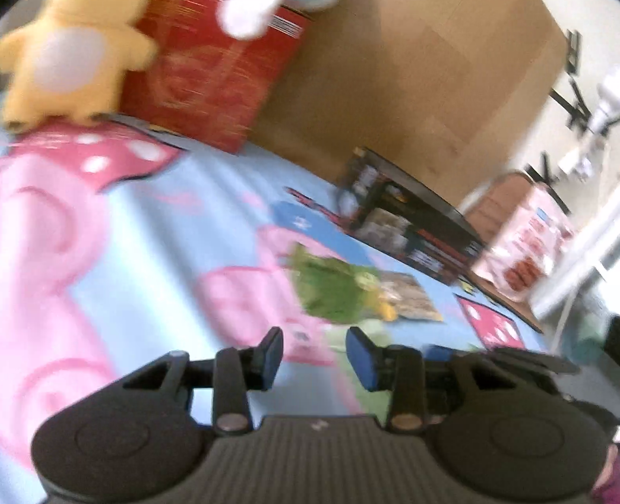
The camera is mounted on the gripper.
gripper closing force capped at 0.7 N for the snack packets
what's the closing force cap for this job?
The closing force is capped at 0.7 N.
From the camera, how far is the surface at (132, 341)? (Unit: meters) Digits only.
0.126
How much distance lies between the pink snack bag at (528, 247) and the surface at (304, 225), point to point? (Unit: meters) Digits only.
0.452
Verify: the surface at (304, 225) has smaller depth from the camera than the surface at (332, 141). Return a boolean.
true
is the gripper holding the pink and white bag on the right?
No, it's not being held.
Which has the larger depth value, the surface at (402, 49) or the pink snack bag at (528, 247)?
pink snack bag at (528, 247)
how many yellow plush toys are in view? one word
One
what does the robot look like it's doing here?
It seems to be reaching toward small snack packets on a printed cloth, probably to pick one up.
